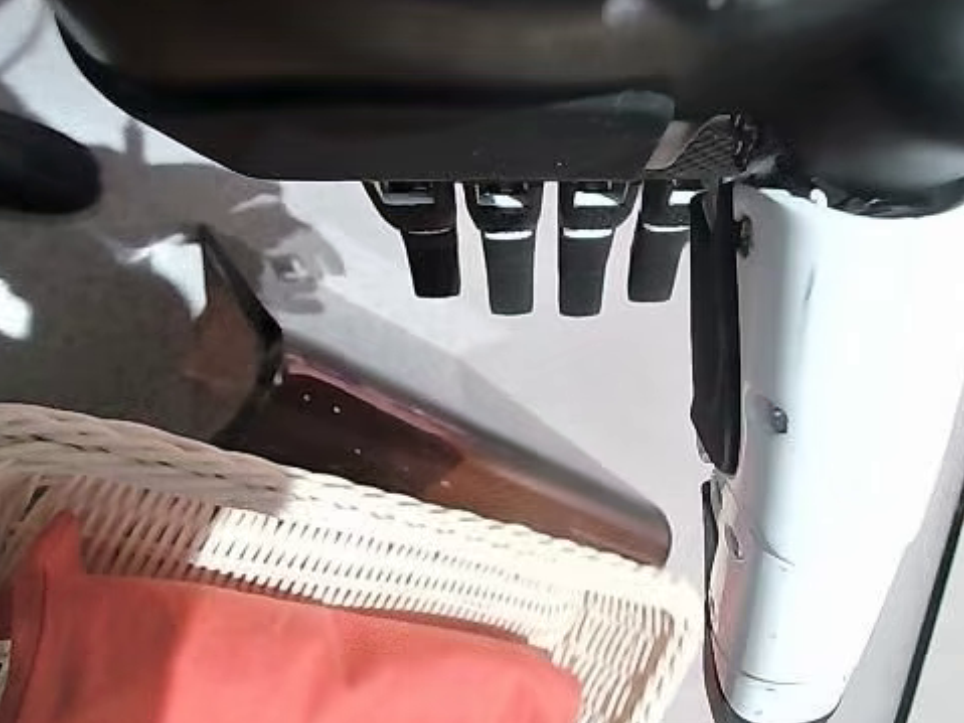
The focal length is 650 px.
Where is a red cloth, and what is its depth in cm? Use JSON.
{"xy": [159, 695], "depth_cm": 21.7}
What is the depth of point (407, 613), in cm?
31.8
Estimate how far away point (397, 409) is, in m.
0.304
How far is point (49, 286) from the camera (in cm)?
50.0
